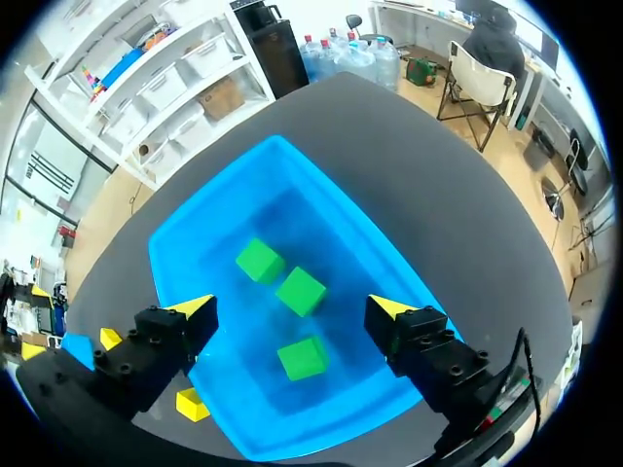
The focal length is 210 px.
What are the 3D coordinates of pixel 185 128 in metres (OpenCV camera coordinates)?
(-0.736, -0.637, 1.069)

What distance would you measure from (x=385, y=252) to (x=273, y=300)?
11.8 centimetres

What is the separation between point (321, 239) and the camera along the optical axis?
195mm

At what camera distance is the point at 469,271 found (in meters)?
0.146

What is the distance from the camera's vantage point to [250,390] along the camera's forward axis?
152 millimetres

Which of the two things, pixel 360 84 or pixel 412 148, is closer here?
pixel 412 148

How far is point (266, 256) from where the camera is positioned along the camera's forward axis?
171mm

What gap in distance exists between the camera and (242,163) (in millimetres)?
173

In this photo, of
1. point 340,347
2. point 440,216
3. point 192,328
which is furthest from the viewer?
point 440,216

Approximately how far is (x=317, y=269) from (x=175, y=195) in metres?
0.266

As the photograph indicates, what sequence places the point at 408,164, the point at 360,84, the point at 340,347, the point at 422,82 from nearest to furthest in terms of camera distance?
1. the point at 340,347
2. the point at 408,164
3. the point at 360,84
4. the point at 422,82

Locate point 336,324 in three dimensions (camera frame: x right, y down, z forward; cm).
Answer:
(3.2, 8.4, 16.3)

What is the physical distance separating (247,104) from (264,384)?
165.5 cm

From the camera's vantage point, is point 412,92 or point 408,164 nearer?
point 408,164

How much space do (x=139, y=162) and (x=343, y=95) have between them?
144.6 centimetres

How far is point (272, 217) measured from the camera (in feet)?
0.720

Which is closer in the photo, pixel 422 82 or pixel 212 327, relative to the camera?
pixel 212 327

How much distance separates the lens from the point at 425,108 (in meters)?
1.071

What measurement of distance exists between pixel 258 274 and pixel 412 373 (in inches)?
5.35

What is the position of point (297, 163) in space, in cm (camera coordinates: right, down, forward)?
(-0.2, -4.9, 15.4)

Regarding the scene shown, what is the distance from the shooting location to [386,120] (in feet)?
0.785

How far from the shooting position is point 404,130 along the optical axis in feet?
0.738

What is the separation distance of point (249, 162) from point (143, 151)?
1366 millimetres
